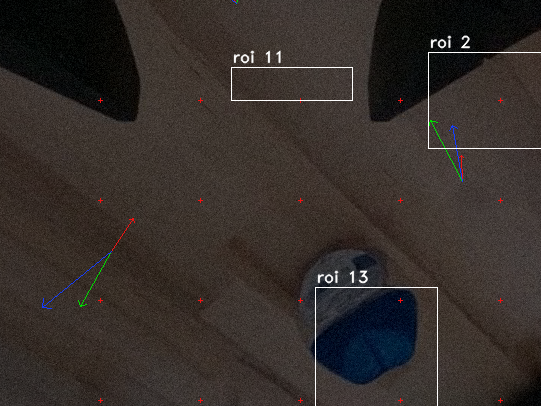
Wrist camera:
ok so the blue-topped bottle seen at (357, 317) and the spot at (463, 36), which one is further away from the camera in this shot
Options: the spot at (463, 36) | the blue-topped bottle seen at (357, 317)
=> the blue-topped bottle seen at (357, 317)
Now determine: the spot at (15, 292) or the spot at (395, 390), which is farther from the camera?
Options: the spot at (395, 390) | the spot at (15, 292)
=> the spot at (395, 390)
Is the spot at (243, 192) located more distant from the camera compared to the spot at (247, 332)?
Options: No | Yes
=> No
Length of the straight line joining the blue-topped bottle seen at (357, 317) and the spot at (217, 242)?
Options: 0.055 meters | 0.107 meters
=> 0.107 meters
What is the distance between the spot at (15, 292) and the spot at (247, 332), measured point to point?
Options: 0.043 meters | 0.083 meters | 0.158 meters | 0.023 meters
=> 0.158 meters
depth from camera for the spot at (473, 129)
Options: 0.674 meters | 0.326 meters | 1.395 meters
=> 0.326 meters
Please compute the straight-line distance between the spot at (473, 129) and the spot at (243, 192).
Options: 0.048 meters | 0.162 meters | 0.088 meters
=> 0.162 meters
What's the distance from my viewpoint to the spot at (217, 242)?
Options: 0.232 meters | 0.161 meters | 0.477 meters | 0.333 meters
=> 0.333 meters
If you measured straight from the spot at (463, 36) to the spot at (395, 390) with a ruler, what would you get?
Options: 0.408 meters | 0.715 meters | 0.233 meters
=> 0.408 meters
